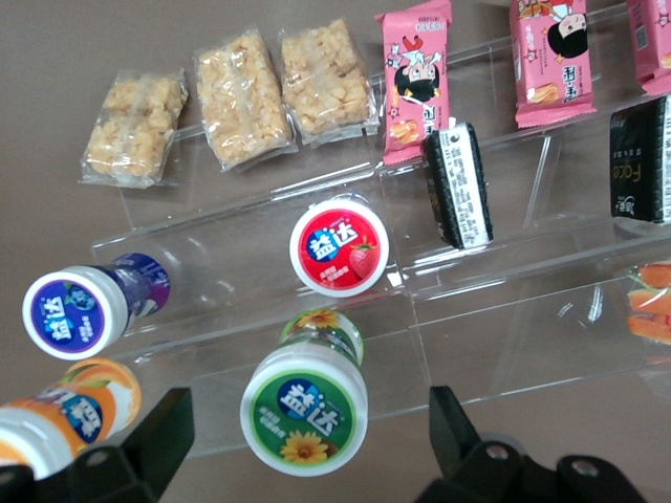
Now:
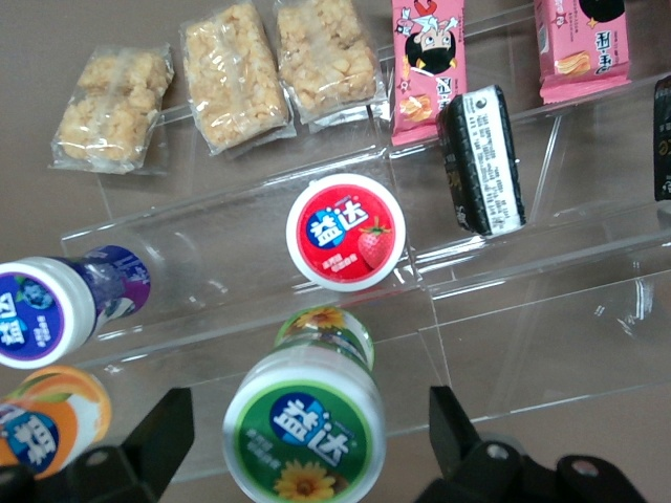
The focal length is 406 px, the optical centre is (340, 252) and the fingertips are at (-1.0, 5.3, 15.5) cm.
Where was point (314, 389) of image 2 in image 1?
[312, 376]
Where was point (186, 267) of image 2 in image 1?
[200, 272]
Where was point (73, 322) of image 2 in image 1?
[111, 321]
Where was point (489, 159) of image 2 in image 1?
[461, 185]
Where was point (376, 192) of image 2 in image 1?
[365, 215]
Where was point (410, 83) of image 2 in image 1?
[399, 110]
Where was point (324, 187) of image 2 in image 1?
[321, 211]
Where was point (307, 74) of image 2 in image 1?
[308, 101]
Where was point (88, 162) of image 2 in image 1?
[113, 178]
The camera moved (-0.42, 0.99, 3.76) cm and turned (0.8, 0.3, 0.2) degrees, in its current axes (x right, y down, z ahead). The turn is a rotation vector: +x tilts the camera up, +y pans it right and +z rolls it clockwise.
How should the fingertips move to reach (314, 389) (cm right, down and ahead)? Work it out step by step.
Match in image 1: (312, 376)
Lens distortion: small
Corrected for the turn = (312, 376) rotated by (-0.8, -0.3, -0.2) degrees = (310, 382)
Disparity in y = 382 - 389 = -7 px, too small to triangulate
Depth by eye ~ 12.8 cm
Right of the camera = (x - centre x) * depth / focal length = (314 - 340) * 12.8 / 406 = -0.8 cm
Down from the camera = (y - centre y) * depth / focal length = (389 - 252) * 12.8 / 406 = 4.3 cm
From the fingertips = (right, down, depth) - fingertips = (-0.8, 4.3, 12.8) - (-1.0, 5.3, 15.5) = (0.2, -1.0, -2.7) cm
Between the fingers? maybe
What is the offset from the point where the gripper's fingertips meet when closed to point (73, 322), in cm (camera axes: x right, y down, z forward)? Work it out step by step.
Match in image 1: (111, 321)
Lens distortion: small
Corrected for the turn = (111, 321) rotated by (-0.8, -0.3, -0.2) degrees = (108, 328)
Disparity in x = 108 - 73 = 35 px
Pixels from centre = 108 - 340 = -232 px
Depth = (focal length * move right - pixels from centre * move ahead) / disparity = (406 * (-0.42) - (-232) * 3.76) / 35 = (-170.52 - (-872.32)) / 35 = 701.8 / 35 = 20.1 cm
Right of the camera ~ -13.4 cm
Down from the camera ~ 3.5 cm
From the fingertips = (right, down, depth) - fingertips = (-13.4, 3.5, 20.1) - (-1.0, 5.3, 15.5) = (-12.4, -1.8, 4.6) cm
Between the fingers? no
